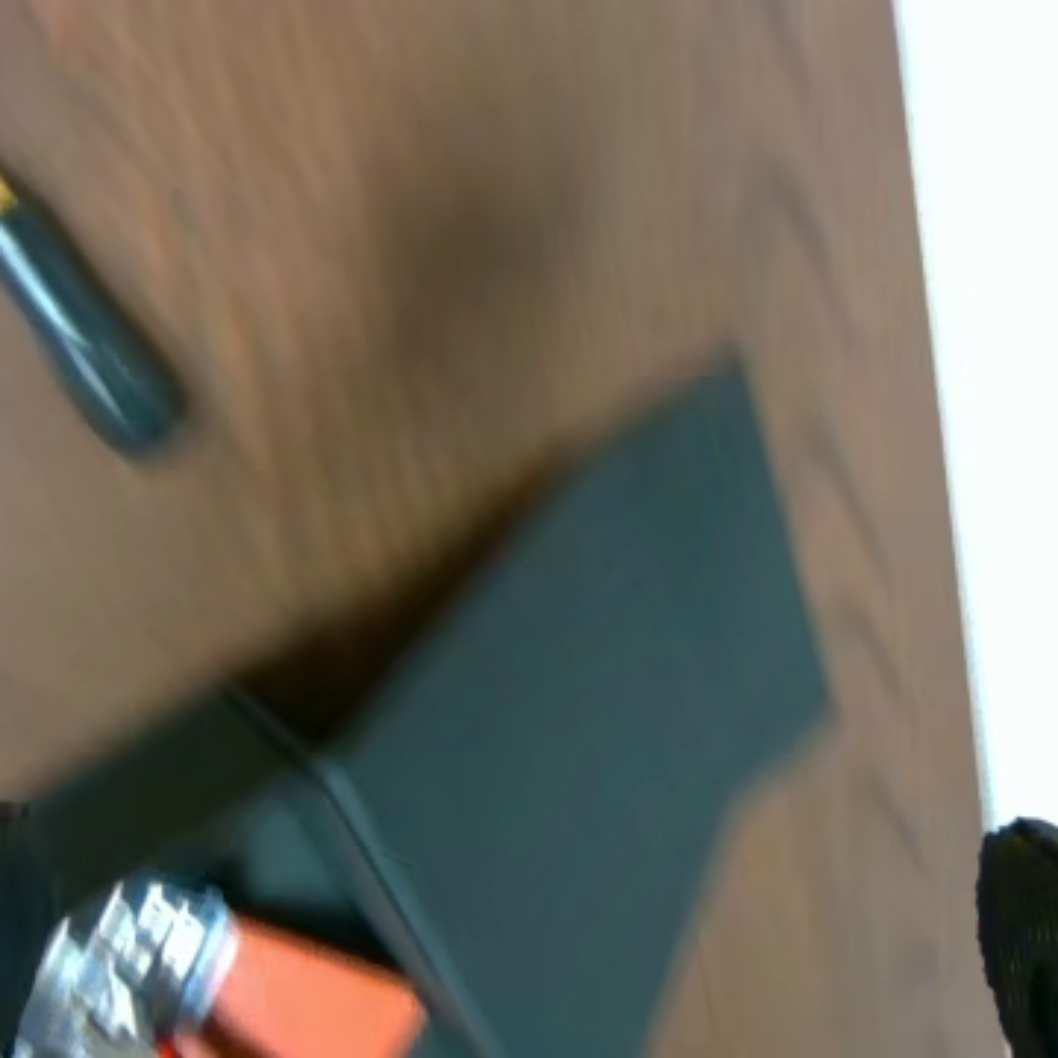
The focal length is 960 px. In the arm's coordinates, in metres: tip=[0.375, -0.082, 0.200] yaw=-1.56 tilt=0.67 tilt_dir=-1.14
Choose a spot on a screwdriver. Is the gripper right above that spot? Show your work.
Screwdriver: at (116, 377)
Spot straight below the gripper: (67, 522)
Error right in the image ≈ 0.010 m
Error up in the image ≈ 0.041 m
Image right, in the arm's axes = (cos(yaw), sin(yaw)) = (cos(-1.56), sin(-1.56)) = (0.011, -1.000)
Image up, in the arm's axes = (-sin(yaw), cos(yaw)) = (1.000, 0.011)
Move = error right · image right + error up · image up = 0.010 · (0.011, -1.000) + 0.041 · (1.000, 0.011) = (0.041, -0.010) m
Target = tip + move = (0.375, -0.082) + (0.041, -0.010) = (0.416, -0.092) m
Distance to move = √(0.041² + (-0.010)²) = 0.042 m
Lined up (within 0.02 m)? 0.042 ≥ 0.02, so no
